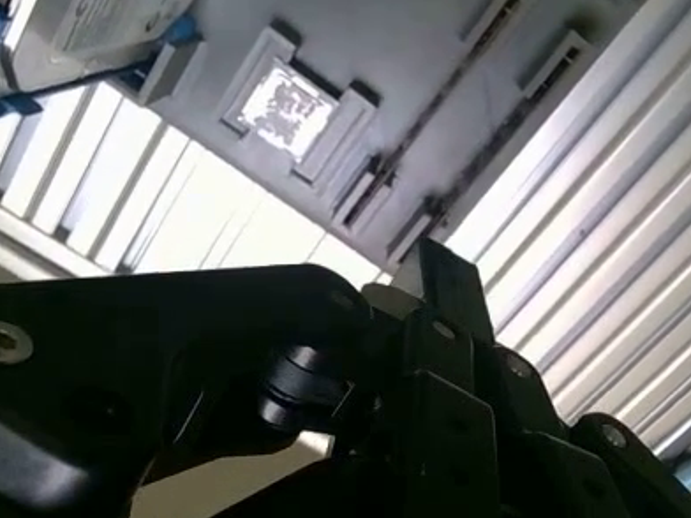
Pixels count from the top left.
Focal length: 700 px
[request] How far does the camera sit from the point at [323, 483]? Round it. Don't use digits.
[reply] three inches
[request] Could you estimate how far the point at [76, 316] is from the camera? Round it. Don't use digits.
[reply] three inches
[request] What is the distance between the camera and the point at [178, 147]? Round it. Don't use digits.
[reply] fifteen inches
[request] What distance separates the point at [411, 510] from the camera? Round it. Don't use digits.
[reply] three inches
